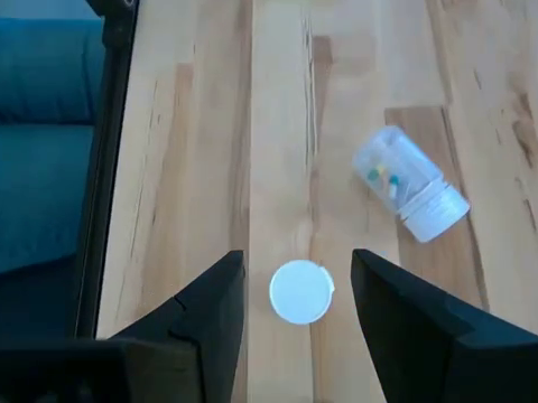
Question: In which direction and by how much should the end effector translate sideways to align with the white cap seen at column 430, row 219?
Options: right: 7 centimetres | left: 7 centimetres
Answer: right: 7 centimetres

